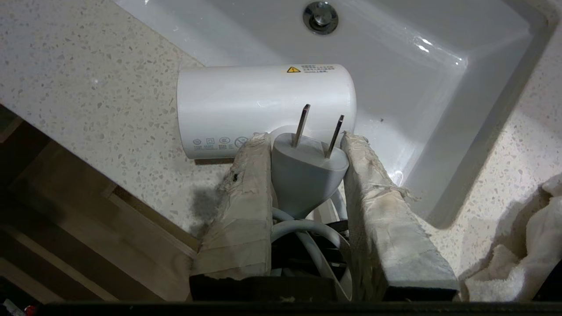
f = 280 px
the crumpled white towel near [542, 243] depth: 239 millimeters
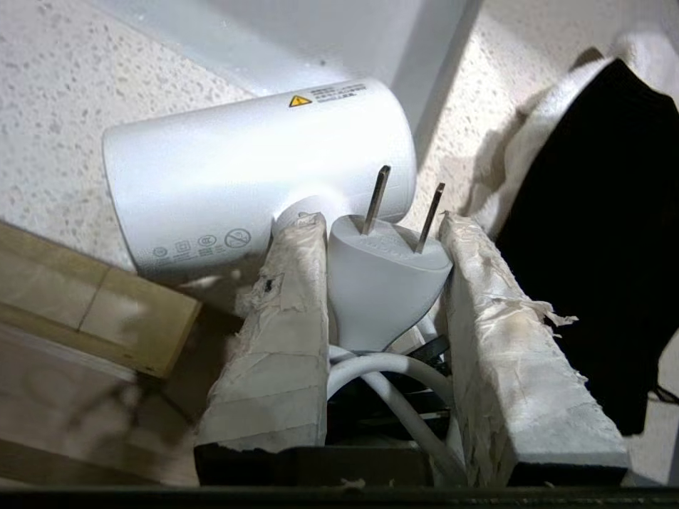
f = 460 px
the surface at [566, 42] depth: 419 millimeters
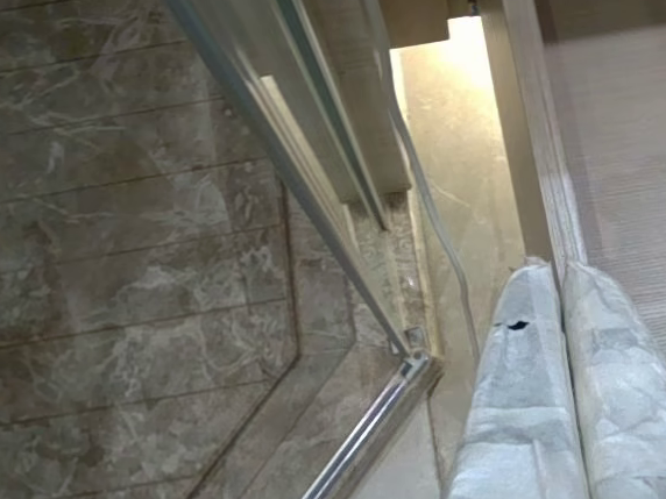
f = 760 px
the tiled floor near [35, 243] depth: 875 millimeters
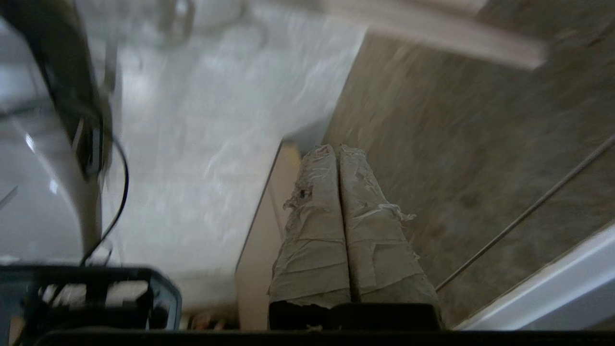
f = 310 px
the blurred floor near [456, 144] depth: 506 millimeters
